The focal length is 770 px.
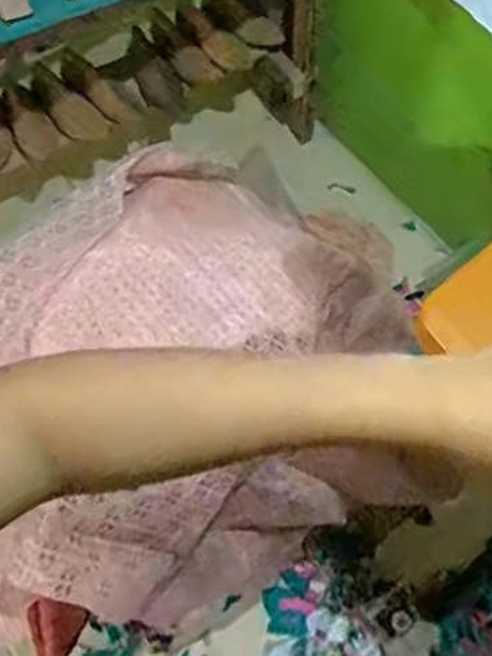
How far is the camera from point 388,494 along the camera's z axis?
116.4 cm

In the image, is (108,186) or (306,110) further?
(306,110)

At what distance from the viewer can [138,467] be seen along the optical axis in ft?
1.279

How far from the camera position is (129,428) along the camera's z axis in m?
0.381

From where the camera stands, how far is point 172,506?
86.1cm

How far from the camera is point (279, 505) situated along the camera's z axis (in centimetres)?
107.8

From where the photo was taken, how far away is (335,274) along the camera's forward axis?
103.5 cm

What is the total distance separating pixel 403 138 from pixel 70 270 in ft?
2.935

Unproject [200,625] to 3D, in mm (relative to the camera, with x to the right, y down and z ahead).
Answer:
(-63, 429, 1270)

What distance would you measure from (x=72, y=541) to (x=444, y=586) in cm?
69.1

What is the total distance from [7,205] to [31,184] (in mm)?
71

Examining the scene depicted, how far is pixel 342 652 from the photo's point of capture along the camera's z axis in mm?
1243

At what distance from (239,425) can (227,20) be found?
1.319 m

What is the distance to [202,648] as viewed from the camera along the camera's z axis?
1.263 m

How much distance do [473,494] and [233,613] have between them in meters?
0.411

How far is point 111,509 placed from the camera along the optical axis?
0.819m

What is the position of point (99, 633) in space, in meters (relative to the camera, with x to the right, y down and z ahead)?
(-0.212, 0.436, 1.270)

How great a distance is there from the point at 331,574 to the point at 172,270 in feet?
2.034

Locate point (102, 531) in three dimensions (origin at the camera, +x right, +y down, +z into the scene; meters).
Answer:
(-0.138, 0.190, 0.818)

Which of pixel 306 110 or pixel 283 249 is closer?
pixel 283 249
